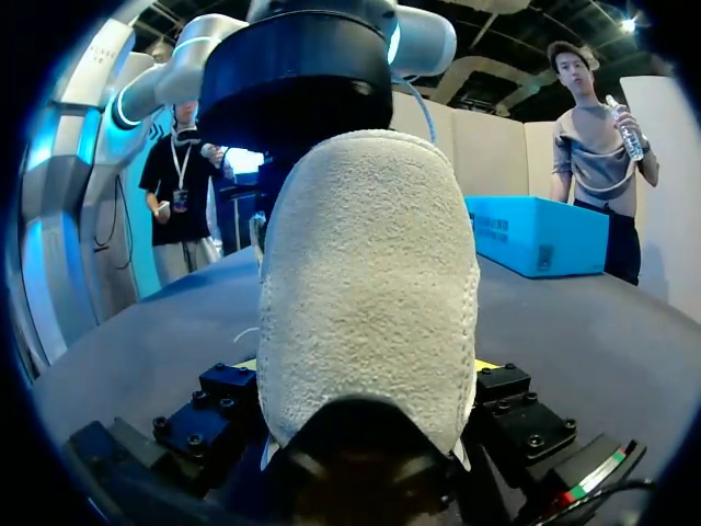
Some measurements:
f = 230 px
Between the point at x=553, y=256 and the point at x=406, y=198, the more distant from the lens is the point at x=553, y=256.
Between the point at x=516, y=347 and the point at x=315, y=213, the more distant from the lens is the point at x=516, y=347.
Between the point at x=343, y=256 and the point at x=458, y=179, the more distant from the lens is the point at x=458, y=179.
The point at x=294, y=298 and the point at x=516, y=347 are 18.6 cm apart.
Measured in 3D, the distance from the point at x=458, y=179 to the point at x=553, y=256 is 176.6 cm.
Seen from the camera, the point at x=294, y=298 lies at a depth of 6.1 cm.
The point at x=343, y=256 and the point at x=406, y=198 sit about 2.5 cm from each other.
